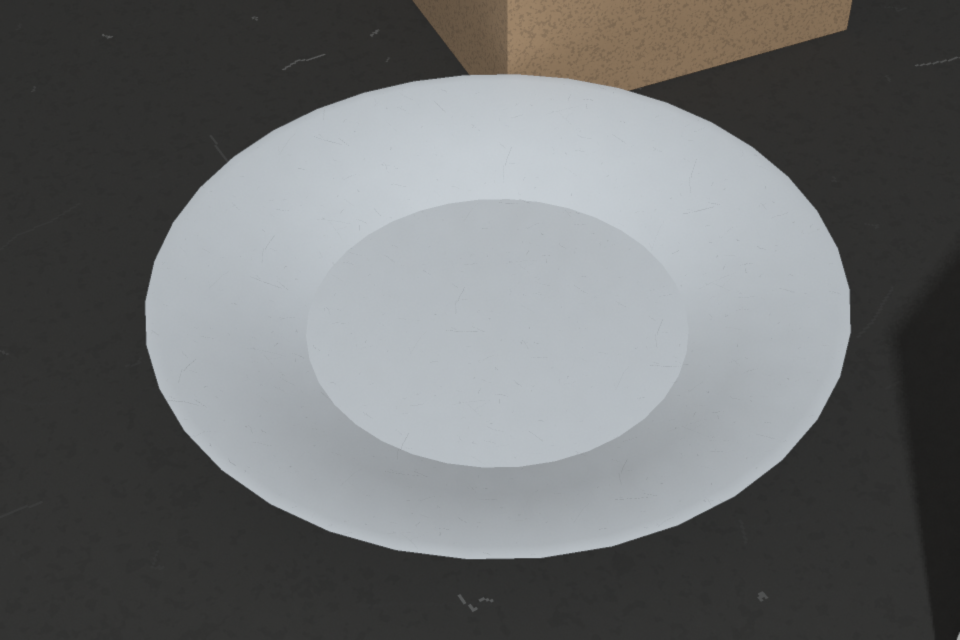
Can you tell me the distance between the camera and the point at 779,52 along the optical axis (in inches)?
17.56

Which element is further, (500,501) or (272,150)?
(272,150)

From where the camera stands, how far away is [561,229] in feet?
1.253

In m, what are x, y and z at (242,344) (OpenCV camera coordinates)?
(-0.056, 0.006, 0.343)

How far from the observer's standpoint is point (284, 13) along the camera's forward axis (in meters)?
0.466

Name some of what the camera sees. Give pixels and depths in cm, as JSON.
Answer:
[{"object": "plate", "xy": [497, 316], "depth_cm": 35.9}]

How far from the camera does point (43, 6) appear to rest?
47.1 cm

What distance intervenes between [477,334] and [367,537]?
0.078m

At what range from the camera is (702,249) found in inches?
14.51

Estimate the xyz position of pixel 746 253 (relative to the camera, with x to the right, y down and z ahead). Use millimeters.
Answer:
(67, -17, 362)

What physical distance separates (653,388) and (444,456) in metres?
0.053

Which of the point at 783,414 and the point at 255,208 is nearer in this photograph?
the point at 783,414

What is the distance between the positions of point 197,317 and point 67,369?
0.122 ft

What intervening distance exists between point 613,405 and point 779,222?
2.67 inches

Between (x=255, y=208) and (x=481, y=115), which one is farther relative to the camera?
(x=481, y=115)

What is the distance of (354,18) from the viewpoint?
463 mm

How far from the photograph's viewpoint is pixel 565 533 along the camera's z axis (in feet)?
0.962

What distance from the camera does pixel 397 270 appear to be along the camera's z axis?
14.62 inches
